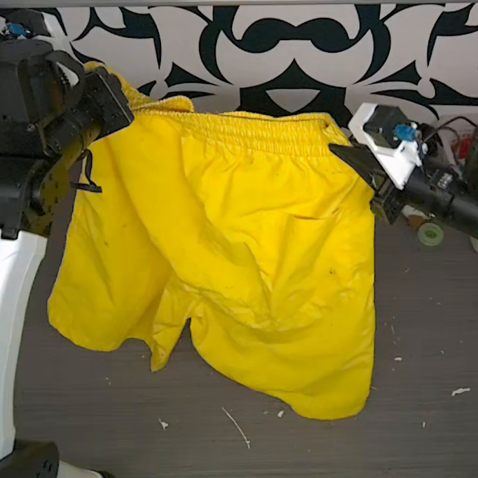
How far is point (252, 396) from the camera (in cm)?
86.1
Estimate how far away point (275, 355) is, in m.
0.824
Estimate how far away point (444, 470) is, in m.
0.811
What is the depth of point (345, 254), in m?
0.682
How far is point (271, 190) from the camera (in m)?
0.667
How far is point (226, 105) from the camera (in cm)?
116.5
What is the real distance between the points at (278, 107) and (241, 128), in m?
0.577
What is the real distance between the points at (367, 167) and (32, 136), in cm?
35.0
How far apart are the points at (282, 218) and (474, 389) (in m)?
0.501
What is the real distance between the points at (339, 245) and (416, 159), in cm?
17.2
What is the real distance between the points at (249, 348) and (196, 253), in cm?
18.6
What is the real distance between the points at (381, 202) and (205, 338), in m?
0.409
